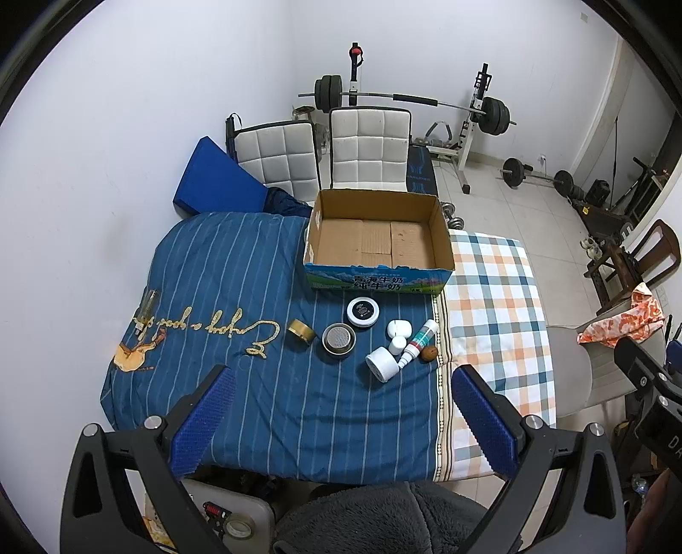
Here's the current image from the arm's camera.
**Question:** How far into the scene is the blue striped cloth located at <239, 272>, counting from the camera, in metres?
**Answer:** approx. 0.649 m

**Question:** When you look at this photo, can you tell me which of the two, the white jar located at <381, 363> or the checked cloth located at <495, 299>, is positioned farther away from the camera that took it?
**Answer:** the checked cloth

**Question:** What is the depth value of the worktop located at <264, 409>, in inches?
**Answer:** approx. 19.3 in

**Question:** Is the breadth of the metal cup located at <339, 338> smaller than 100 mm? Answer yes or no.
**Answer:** yes

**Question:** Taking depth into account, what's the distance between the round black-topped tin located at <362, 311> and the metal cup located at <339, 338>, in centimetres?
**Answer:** approx. 8.7 cm

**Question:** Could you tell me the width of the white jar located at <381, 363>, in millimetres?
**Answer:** approx. 51 mm

